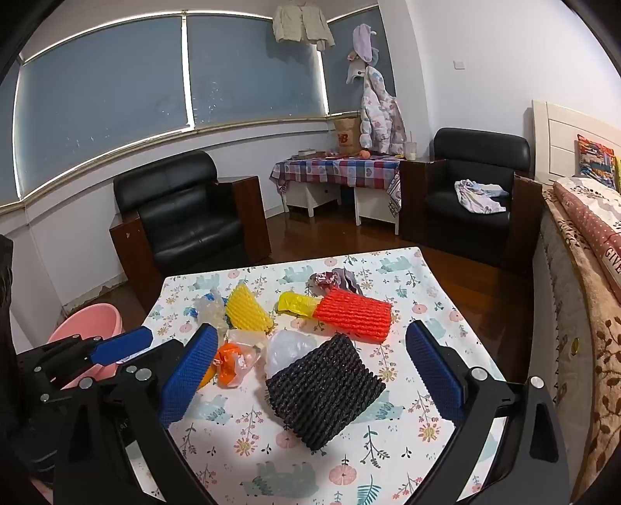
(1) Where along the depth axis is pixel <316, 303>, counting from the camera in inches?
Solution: roughly 12.5 in
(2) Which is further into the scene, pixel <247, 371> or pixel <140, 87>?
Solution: pixel <140, 87>
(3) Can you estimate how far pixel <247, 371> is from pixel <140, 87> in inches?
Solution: roughly 81.1 in
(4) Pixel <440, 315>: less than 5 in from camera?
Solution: no
